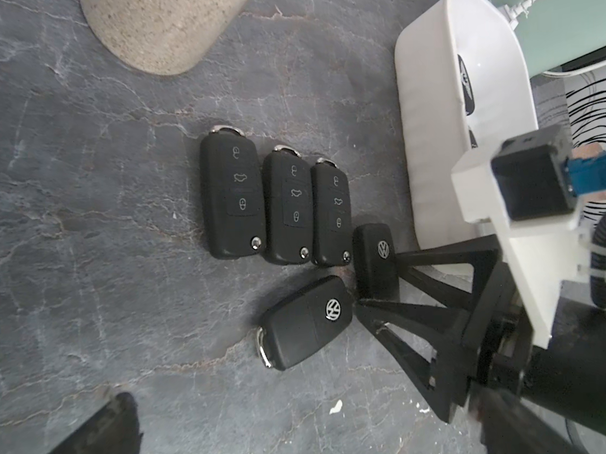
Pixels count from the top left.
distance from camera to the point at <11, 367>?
It's 14.2 centimeters away.
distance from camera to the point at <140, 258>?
It's 17.5 centimeters away.
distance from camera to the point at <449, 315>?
It's 19.6 centimeters away.
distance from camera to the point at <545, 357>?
It's 18.2 centimeters away.
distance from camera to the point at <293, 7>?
It's 25.9 centimeters away.
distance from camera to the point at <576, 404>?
It's 17.7 centimeters away.
